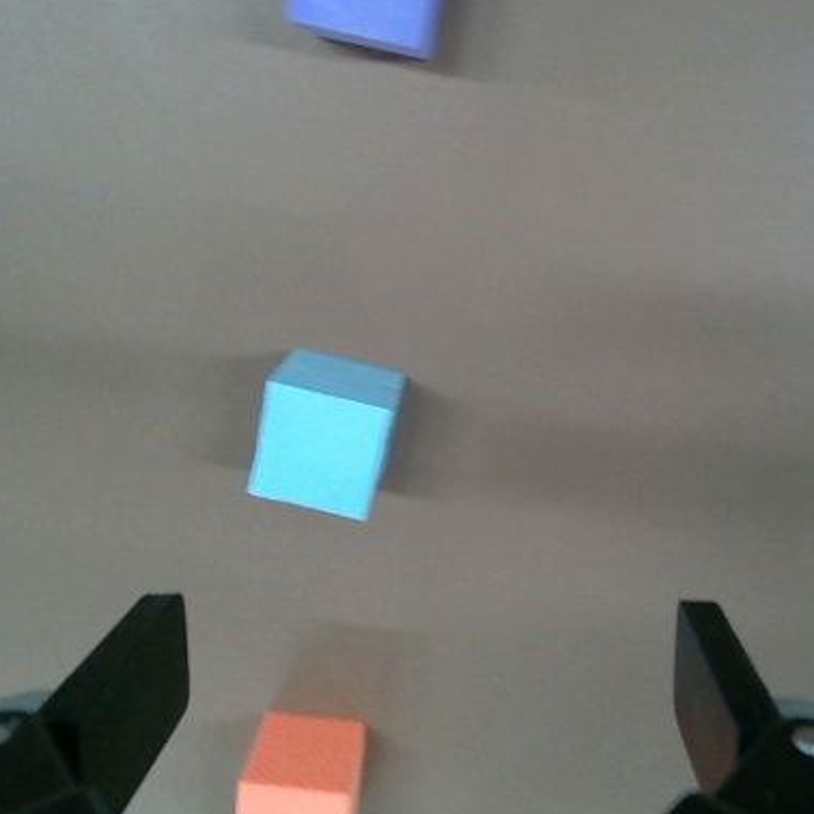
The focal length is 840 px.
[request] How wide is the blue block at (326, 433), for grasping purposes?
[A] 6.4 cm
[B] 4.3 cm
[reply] A
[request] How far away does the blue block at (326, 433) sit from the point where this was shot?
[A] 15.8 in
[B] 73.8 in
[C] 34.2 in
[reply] A
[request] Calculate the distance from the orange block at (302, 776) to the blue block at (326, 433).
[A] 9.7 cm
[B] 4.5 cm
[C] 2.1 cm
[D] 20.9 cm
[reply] D
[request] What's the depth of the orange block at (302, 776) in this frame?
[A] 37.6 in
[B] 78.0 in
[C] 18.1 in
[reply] C
